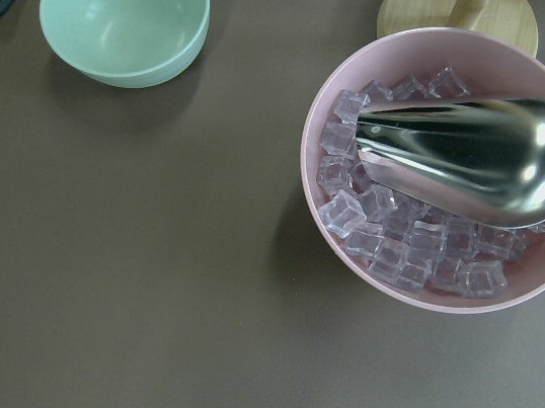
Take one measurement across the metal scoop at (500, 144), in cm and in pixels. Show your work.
Real span ≈ 8.1 cm
Edge pixels: (500, 100), (500, 226)
Span in the image = 226 - 100 = 126 px
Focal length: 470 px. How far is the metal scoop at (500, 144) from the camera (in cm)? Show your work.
Distance = focal length · real span / span in the image = 470 · 8.1 / 126 = 30.2 cm
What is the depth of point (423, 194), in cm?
31.9
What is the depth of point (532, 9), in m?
0.45
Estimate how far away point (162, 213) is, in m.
0.39
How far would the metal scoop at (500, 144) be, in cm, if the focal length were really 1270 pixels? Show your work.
Distance = focal length · real span / span in the image = 1270 · 8.1 / 126 = 81.6 cm
